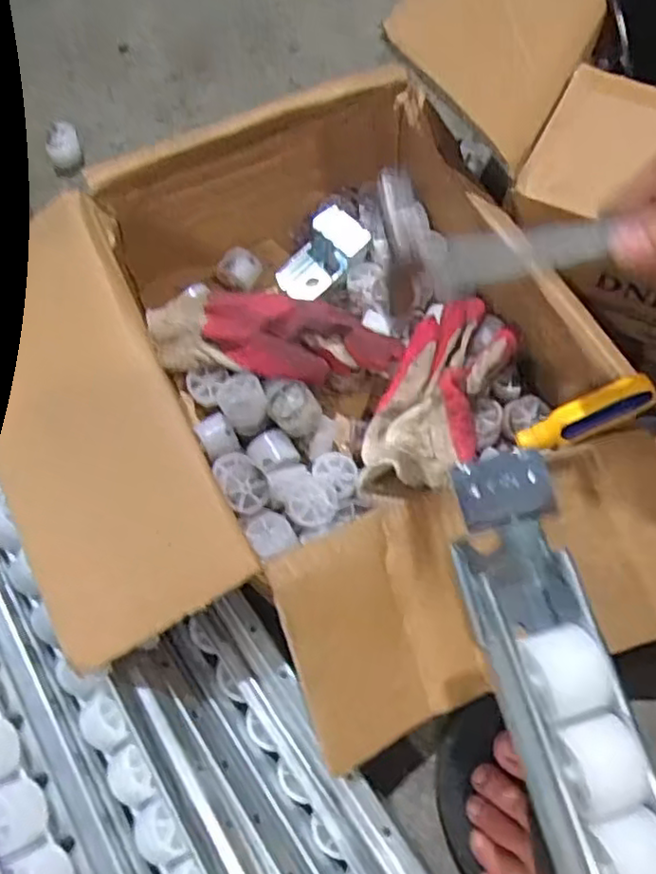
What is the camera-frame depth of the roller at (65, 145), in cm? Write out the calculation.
Edges: (55, 122), (72, 175)
Real size parallel to the image plane ≈ 5.8 cm
Size in pixels = √((72 − 55)² + (175 − 122)²) = 56 px
Focal length ≈ 670 px
Distance from the camera = focal length × real size ÷ size in pixels = 670 × 5.8 ÷ 56 = 69.4 cm
